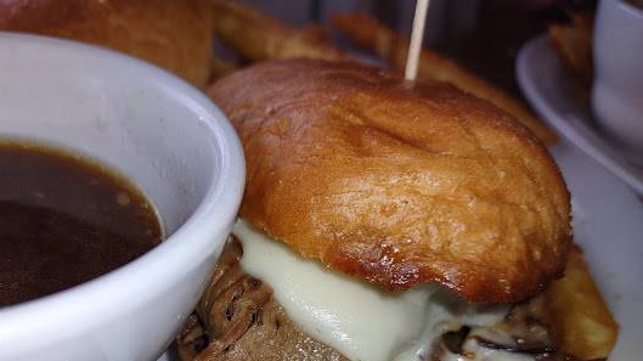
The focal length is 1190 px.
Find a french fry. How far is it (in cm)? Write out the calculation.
Position in the image: (435, 68)
Opposite edges: (333, 15), (557, 136)
Apparent size = √((557 - 333)² + (136 - 15)²) = 255 px
Physical size ≈ 8.8 cm
Depth = focal length × physical size / apparent size = 1190 × 8.8 / 255 = 41.1 cm
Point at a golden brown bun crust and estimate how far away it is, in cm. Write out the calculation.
Position in the image: (396, 179)
Opposite edges: (209, 94), (567, 247)
Apparent size = √((567 - 209)² + (247 - 94)²) = 389 px
Physical size ≈ 8.2 cm
Depth = focal length × physical size / apparent size = 1190 × 8.2 / 389 = 25.1 cm
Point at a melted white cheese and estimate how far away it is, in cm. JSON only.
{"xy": [370, 315], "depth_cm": 25.8}
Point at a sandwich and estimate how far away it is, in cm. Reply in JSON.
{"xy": [388, 297], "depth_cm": 26.0}
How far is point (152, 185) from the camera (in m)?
0.260
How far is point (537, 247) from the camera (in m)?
0.253
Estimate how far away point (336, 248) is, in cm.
24.5
